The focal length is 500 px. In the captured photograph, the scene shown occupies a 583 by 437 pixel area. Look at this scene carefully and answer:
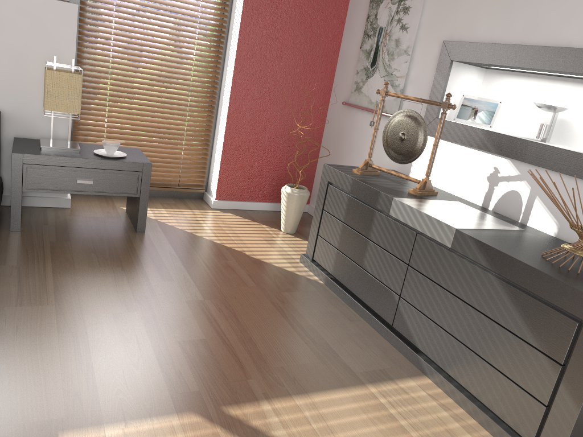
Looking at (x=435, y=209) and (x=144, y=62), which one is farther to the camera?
(x=144, y=62)

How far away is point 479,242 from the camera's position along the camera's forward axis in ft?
6.06

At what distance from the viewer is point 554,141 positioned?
8.12 ft

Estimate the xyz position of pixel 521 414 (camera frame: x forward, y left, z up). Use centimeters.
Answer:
(167, -76, -65)

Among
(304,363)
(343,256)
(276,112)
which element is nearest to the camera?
(304,363)

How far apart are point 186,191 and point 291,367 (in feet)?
7.03

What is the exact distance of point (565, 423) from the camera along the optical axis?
154 cm

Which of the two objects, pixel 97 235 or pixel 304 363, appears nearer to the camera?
pixel 304 363

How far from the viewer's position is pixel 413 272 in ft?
7.07

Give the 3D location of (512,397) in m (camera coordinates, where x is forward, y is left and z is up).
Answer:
(1.71, -0.75, -0.61)

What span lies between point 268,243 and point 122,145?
1.25m

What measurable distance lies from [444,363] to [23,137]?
259cm

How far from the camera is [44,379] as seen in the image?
1.61 meters

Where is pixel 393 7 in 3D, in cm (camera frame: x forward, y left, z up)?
(318, -64, 133)

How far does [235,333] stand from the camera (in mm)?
2090

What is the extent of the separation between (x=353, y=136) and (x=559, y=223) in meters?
1.68

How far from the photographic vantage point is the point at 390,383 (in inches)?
76.7

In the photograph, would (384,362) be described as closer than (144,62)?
Yes

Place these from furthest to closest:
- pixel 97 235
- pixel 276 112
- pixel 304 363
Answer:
pixel 276 112, pixel 97 235, pixel 304 363

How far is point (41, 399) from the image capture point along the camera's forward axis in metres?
1.53

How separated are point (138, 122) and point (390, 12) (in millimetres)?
1820

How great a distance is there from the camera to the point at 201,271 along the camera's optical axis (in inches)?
103

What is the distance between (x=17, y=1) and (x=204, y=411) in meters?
2.41
